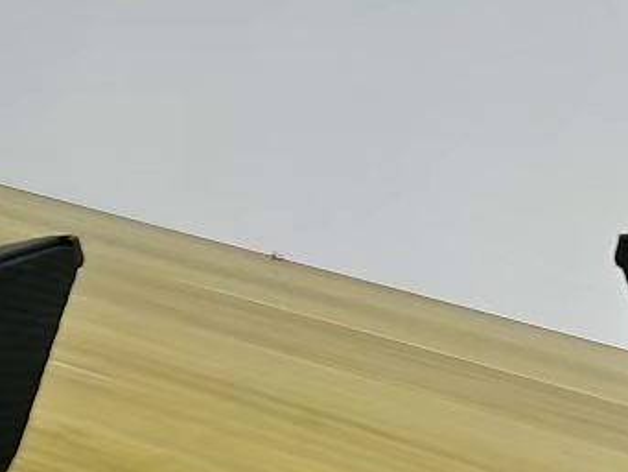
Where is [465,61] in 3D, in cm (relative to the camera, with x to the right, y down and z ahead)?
(16.8, -19.4, 60.0)

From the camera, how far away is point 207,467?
28.1 centimetres

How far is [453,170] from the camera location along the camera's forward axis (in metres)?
0.631

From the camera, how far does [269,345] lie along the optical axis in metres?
0.445

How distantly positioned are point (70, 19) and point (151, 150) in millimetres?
196

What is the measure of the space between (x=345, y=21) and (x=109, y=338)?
0.428 m

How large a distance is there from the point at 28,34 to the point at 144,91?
179 mm

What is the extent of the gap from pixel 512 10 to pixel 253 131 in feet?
1.082

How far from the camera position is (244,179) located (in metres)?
0.703

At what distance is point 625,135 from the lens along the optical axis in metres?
0.572

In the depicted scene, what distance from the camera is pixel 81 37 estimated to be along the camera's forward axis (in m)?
0.722

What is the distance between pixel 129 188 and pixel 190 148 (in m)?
0.104

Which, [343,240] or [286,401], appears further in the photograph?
[343,240]

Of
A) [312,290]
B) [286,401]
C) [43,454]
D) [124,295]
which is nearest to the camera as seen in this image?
[43,454]

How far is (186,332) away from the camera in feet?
1.433

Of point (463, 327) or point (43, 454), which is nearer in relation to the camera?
point (43, 454)

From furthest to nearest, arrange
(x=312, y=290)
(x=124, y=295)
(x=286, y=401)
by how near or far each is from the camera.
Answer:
1. (x=312, y=290)
2. (x=124, y=295)
3. (x=286, y=401)

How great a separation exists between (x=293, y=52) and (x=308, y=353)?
0.373 meters

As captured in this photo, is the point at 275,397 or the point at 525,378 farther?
the point at 525,378

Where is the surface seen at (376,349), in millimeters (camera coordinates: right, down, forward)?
(54, 97, 486)

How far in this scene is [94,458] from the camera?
27.3cm

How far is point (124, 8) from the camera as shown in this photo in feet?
2.296

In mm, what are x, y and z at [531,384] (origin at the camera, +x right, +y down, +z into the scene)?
(189, 128, 483)
